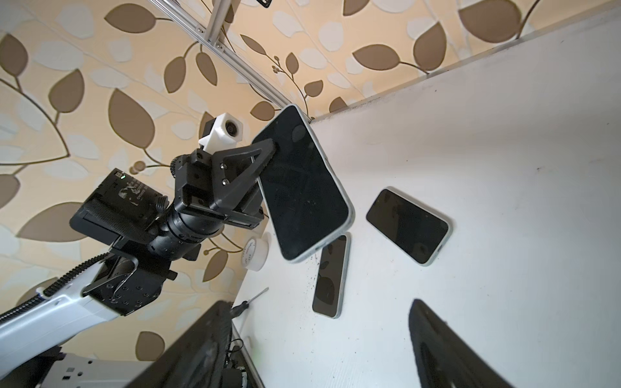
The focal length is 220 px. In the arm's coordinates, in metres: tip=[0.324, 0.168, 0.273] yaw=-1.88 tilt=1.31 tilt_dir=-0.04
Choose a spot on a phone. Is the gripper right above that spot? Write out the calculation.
Phone: pixel (408, 226)
Spot straight below the gripper: (490, 360)
Offset right in the image ~ -0.035 m
Offset up in the image ~ 0.170 m
Image right, in the arm's axes = (cos(yaw), sin(yaw)) = (cos(-1.88), sin(-1.88)) = (-0.304, -0.953)
Image up, in the arm's axes = (-sin(yaw), cos(yaw)) = (0.953, -0.304)
Move = offset right * image right + offset up * image up = -0.035 * (-0.304, -0.953) + 0.170 * (0.953, -0.304) = (0.173, -0.018) m
Goal = tip + move = (0.324, 0.168) + (0.173, -0.018) = (0.497, 0.150) m
Distance to move = sqrt(0.173**2 + (-0.018)**2) = 0.174 m
Lined up (within 0.02 m)? 0.174 >= 0.02, so no
